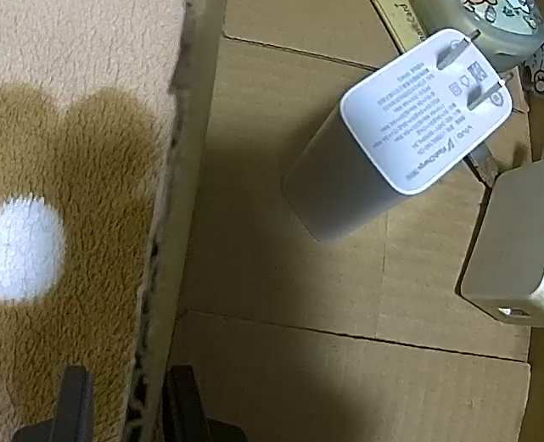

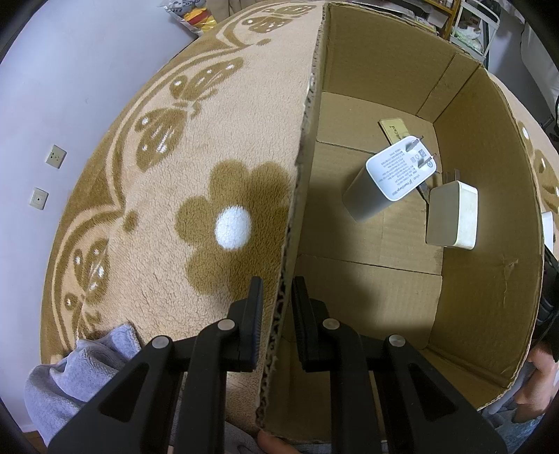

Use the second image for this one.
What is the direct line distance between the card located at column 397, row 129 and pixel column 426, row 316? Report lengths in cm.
It's about 17.6 cm.
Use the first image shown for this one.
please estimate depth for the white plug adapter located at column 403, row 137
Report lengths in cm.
Close to 12.0 cm.
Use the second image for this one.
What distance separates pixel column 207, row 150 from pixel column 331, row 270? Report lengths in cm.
It comes to 15.9 cm.
